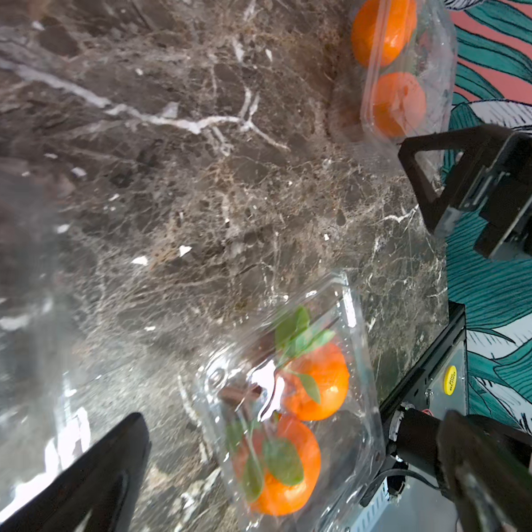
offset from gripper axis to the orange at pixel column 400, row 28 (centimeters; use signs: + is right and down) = (10, -14)
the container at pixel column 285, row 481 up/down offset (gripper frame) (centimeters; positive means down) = 11
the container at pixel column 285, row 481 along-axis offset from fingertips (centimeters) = 4
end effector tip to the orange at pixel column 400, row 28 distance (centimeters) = 31
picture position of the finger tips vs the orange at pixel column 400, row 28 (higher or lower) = lower
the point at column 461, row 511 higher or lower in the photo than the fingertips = lower
